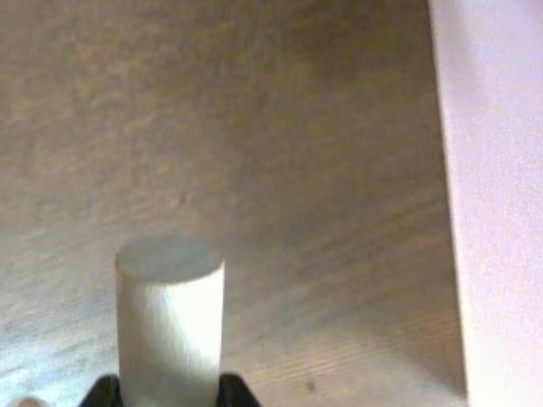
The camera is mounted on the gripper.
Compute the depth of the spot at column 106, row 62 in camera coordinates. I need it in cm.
Looks like 17.5cm.

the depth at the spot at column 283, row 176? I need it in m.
Looks like 0.195m.

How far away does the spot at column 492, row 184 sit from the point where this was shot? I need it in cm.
Depth: 20.2cm.

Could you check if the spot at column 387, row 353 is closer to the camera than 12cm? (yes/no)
No.

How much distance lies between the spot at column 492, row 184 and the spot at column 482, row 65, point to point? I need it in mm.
Straight line: 41mm.

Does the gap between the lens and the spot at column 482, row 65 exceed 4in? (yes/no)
Yes.

